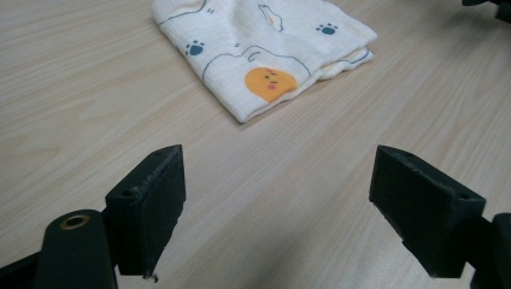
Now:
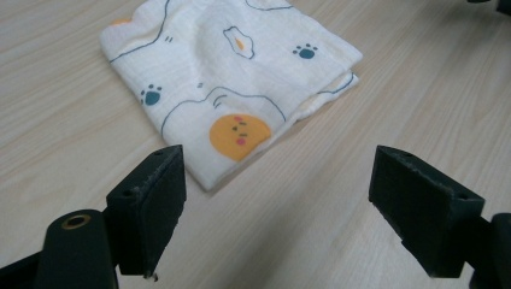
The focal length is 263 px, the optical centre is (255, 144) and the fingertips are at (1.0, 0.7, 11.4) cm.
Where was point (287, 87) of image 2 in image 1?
[312, 50]
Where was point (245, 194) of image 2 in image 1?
[273, 130]
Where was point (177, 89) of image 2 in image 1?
[217, 45]
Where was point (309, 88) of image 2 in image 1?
[330, 55]
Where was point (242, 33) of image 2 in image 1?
[273, 12]
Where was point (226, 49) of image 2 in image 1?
[261, 18]
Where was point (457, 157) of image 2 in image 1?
[458, 125]
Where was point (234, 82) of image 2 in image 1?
[267, 43]
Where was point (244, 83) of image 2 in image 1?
[275, 45]
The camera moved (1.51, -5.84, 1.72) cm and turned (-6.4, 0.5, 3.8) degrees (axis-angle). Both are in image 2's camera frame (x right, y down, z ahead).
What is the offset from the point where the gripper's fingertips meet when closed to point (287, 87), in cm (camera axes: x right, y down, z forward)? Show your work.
Same point in image 1: (312, 50)
Lens distortion: small
With the camera's turn undone = (312, 50) rotated by (6.4, -0.5, -3.8) degrees = (305, 12)
Shift in y = 12 - 87 = -75 px
Pixels from centre = 12 - 144 = -132 px
Depth = (focal length * move down - pixels from centre * move ahead) / shift = (263 * (-5.84) - (-132) * 1.72) / (-75) = (-1535.92 - (-227.04)) / (-75) = -1308.88 / (-75) = 17.5 cm
Right of the camera = (x - centre x) * depth / focal length = (287 - 255) * 17.5 / 263 = 2.1 cm
Down from the camera = (y - centre y) * depth / focal length = (87 - 144) * 17.5 / 263 = -3.8 cm
From the fingertips = (right, down, depth) - fingertips = (2.1, -3.8, 17.5) - (1.0, 0.7, 11.4) = (1.1, -4.5, 6.1) cm
Is that point where the fingertips would close? no
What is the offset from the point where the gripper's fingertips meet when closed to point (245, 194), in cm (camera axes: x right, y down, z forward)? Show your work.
Same point in image 1: (273, 130)
Lens distortion: small
With the camera's turn undone = (273, 130) rotated by (6.4, -0.5, -3.8) degrees = (269, 99)
Shift in y = 99 - 194 = -95 px
Pixels from centre = 99 - 144 = -45 px
Depth = (focal length * move down - pixels from centre * move ahead) / shift = (263 * (-5.84) - (-45) * 1.72) / (-95) = (-1535.92 - (-77.4)) / (-95) = -1458.52 / (-95) = 15.4 cm
Right of the camera = (x - centre x) * depth / focal length = (245 - 255) * 15.4 / 263 = -0.6 cm
Down from the camera = (y - centre y) * depth / focal length = (194 - 144) * 15.4 / 263 = 2.9 cm
From the fingertips = (right, down, depth) - fingertips = (-0.6, 2.9, 15.4) - (1.0, 0.7, 11.4) = (-1.6, 2.2, 4.0) cm
Is that point where the fingertips would close? no
